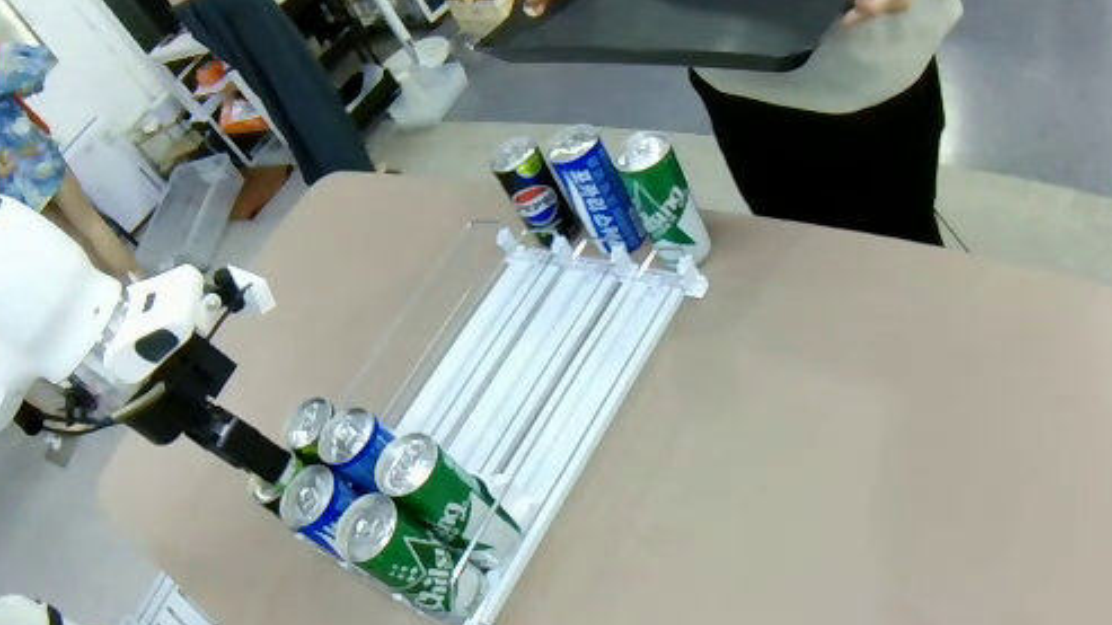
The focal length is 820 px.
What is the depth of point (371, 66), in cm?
300.7
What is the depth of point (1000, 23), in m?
2.14
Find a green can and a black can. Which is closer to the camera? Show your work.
Green can: pixel (655, 181), depth: about 67.7 cm
Black can: pixel (519, 165), depth: about 76.2 cm
Depths: 67.7 < 76.2
Closer: green can
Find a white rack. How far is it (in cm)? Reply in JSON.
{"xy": [528, 384], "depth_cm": 75.3}
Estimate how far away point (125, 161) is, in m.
3.50
